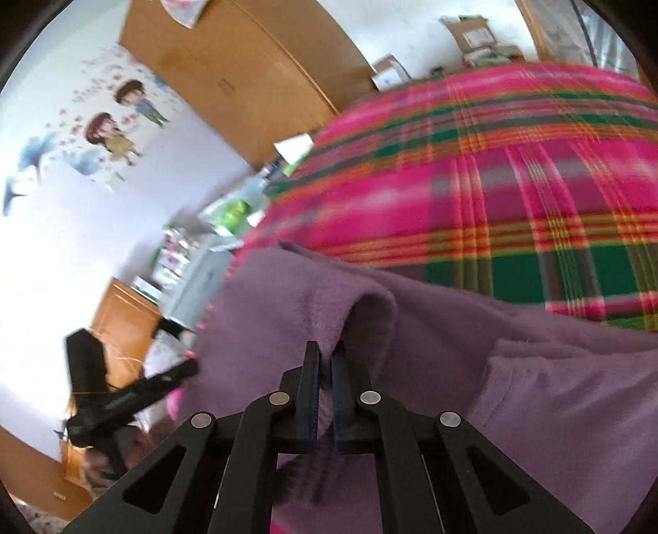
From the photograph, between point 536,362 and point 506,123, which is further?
point 506,123

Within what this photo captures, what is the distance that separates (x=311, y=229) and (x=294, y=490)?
25.3 centimetres

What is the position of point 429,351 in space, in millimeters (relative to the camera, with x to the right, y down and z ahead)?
(53, 36, 123)

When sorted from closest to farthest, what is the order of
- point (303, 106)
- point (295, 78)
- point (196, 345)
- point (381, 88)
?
1. point (196, 345)
2. point (295, 78)
3. point (303, 106)
4. point (381, 88)

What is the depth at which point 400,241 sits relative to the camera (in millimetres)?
201

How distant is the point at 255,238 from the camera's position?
1.209 feet

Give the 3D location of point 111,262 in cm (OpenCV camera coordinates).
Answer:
(-115.8, -10.6, 98.9)

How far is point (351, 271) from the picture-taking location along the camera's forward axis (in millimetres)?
197

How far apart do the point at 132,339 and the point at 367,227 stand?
4.343 feet

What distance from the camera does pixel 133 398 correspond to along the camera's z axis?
0.152 metres

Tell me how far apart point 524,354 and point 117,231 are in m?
1.553

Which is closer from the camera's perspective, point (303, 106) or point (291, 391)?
point (291, 391)

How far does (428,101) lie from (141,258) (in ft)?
4.742

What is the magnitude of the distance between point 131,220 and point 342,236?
137.9 cm

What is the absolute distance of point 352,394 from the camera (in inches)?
3.13

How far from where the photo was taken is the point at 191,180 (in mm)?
1264

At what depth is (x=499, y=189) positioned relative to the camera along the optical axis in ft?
0.537

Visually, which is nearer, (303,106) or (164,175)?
(303,106)

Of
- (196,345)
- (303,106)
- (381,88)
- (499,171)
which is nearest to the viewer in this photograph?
(499,171)

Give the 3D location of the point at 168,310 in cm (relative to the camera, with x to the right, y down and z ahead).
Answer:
(-64.3, 11.4, 87.4)

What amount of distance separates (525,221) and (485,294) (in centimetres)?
6.8

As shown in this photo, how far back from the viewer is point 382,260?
202mm

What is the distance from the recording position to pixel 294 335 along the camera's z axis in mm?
154
